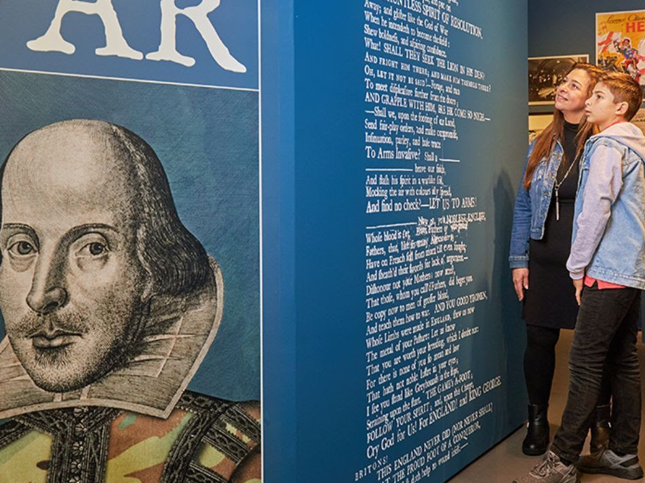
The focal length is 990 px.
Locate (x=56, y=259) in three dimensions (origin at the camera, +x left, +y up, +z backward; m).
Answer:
(0.60, -0.04, -2.35)

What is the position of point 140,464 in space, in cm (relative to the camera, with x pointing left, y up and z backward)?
(44, -54, -248)

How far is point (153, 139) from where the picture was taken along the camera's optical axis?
250 centimetres

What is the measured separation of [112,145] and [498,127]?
234 centimetres

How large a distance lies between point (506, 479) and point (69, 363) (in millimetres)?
2058

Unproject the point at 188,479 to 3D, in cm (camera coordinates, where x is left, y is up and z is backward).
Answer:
(33, -60, -257)

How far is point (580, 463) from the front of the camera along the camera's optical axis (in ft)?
12.9

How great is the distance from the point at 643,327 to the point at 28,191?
563 centimetres

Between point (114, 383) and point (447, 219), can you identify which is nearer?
point (114, 383)

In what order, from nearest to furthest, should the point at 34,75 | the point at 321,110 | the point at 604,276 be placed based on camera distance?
the point at 34,75
the point at 321,110
the point at 604,276

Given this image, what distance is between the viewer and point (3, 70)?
225 centimetres

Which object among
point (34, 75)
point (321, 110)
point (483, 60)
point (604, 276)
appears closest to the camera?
point (34, 75)

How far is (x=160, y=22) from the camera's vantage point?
98.5 inches

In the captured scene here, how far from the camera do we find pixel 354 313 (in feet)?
10.1

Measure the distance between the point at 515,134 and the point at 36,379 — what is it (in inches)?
113

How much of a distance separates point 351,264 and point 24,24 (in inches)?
47.8

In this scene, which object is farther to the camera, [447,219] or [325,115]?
[447,219]

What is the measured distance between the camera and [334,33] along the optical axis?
2977 mm

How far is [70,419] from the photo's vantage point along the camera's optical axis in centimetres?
238

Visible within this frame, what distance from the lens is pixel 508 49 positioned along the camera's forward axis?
448 centimetres

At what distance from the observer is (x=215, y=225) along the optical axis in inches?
103

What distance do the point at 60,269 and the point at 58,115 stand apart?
1.15ft

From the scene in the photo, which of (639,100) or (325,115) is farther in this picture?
(639,100)
